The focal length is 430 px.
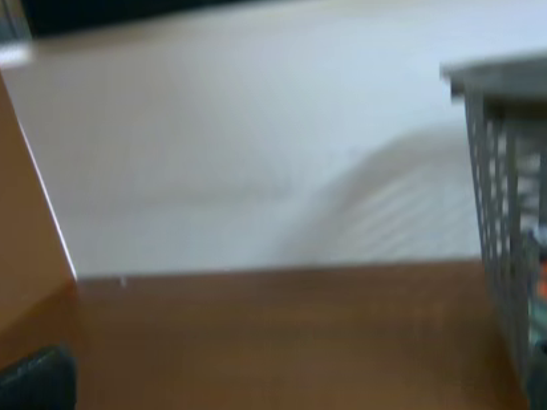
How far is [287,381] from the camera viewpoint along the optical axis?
0.44 metres

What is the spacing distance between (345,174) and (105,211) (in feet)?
1.33

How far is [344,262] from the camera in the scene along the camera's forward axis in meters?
0.66

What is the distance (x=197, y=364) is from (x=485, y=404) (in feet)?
1.00

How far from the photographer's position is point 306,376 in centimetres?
44.1

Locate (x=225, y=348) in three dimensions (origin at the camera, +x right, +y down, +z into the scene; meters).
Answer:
(-0.056, 0.170, 0.514)

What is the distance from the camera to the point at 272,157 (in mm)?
636

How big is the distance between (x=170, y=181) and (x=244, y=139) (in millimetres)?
142

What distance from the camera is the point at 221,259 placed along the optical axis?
71.7 cm

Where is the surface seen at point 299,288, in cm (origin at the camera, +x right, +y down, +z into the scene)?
(3.8, 12.0, 61.8)

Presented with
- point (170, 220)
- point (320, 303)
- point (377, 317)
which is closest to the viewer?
point (377, 317)

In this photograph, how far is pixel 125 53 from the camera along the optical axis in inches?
25.46

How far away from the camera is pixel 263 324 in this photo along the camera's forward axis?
0.55m

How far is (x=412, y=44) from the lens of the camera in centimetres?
54.0

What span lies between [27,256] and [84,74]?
0.978ft

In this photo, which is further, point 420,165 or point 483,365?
point 420,165

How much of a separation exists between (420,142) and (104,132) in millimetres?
476

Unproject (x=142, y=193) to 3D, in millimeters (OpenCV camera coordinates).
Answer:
(-207, -18, 714)

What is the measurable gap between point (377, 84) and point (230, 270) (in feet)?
1.22

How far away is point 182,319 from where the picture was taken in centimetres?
59.6

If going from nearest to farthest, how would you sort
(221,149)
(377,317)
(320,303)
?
(377,317) < (320,303) < (221,149)

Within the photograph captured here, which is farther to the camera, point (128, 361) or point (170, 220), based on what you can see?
point (170, 220)

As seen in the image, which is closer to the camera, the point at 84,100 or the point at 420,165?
the point at 420,165
